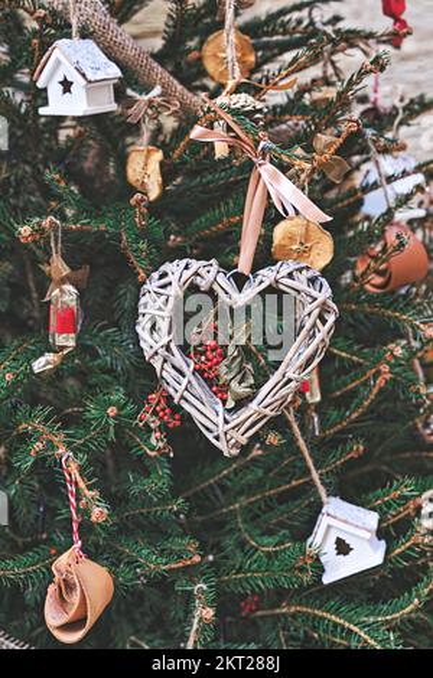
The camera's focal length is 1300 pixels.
> Based on this photo, what's the distance between the birdhouse roof located at (78, 61) and the wicker heart ornament located at (234, 297)?
0.27 metres
> Please report the distance between the lens and the wicker heart ornament located at (234, 297).
1.20 metres
> Judging from the image, how far is the white birdhouse ornament located at (347, 540) from point (228, 489)?
0.15 metres
> Depth estimate for the birdhouse roof located at (78, 61), please.
1.22 metres
> the camera and the terracotta pot ornament located at (75, 580) more than 1.9 metres apart? (yes/no)
No
> I'm trying to figure out if point (228, 489) or the red and white striped cord located at (72, 504) is closer to the camera. Which?
The red and white striped cord located at (72, 504)
